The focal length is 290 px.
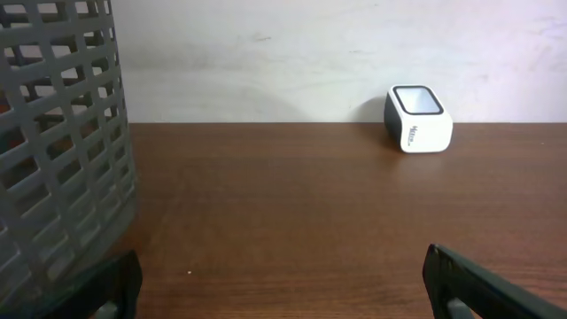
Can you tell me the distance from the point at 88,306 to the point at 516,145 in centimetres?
66.6

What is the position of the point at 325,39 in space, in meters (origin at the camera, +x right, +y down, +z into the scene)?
(0.079, -0.232, 0.551)

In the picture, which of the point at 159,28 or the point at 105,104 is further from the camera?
the point at 159,28

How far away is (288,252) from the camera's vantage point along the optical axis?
0.32 metres

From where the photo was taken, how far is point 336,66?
0.58 m

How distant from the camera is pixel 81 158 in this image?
9.46 inches

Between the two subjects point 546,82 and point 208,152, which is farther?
point 546,82

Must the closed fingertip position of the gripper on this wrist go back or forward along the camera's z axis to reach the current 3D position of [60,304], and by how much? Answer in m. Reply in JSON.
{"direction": "back", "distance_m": 0.032}

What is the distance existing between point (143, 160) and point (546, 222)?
58.7 centimetres

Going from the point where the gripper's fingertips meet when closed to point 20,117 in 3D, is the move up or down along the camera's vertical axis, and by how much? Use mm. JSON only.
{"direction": "up", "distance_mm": 60}

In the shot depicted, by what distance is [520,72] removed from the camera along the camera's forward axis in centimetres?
57.9

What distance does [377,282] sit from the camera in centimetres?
28.1

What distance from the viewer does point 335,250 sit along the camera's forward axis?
31.6cm

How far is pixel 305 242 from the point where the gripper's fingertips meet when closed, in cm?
24.0

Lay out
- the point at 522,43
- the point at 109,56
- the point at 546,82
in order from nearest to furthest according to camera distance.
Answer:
the point at 109,56, the point at 522,43, the point at 546,82

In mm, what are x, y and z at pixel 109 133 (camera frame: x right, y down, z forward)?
(-171, -26, 279)

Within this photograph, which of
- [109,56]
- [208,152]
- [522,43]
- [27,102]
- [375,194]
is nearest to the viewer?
[27,102]

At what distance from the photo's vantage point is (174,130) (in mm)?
593

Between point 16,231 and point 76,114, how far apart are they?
0.10 metres

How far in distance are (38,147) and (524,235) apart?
47.9 centimetres

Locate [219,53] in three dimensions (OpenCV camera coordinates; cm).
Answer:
(-12.9, -20.9, 56.4)

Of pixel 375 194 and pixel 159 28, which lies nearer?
pixel 375 194

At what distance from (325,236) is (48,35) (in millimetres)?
303

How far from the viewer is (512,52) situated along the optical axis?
56.1cm

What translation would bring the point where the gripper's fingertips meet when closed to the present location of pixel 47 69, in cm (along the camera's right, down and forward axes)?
(-15.6, -9.4, 9.3)

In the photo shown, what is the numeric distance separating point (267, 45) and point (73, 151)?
41.5 cm

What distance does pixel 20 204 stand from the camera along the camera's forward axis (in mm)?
186
